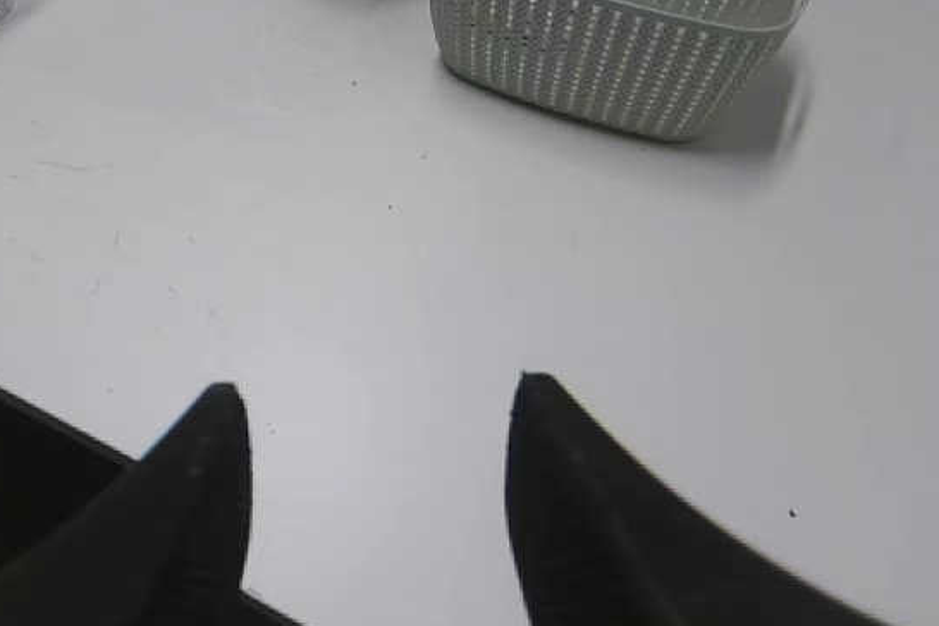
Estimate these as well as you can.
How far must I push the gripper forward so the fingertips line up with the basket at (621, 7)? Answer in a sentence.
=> The gripper's remaining advance to be level with the basket at (621, 7) is 33.6cm.
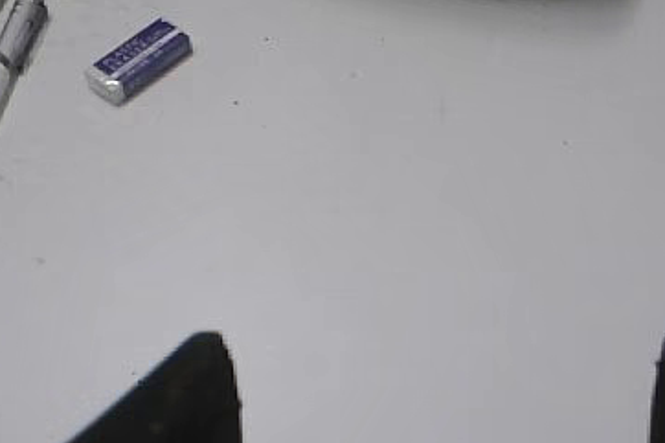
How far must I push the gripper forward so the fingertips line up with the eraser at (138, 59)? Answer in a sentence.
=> The gripper's remaining advance to be level with the eraser at (138, 59) is 32.3cm.
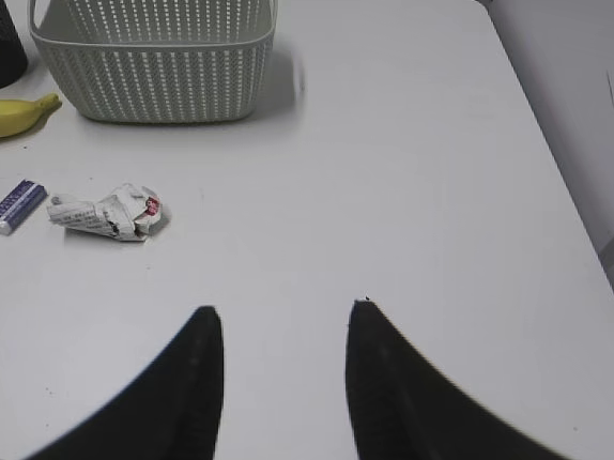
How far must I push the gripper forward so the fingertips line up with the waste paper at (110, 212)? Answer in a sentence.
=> The gripper's remaining advance to be level with the waste paper at (110, 212) is 27.9cm.
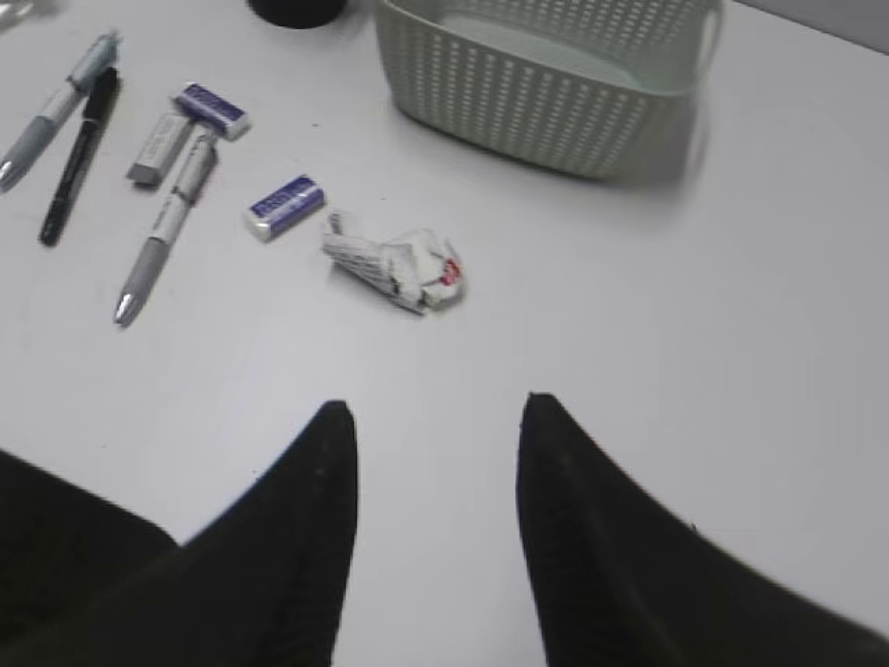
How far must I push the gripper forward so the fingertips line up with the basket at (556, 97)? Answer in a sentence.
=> The gripper's remaining advance to be level with the basket at (556, 97) is 31.3cm.
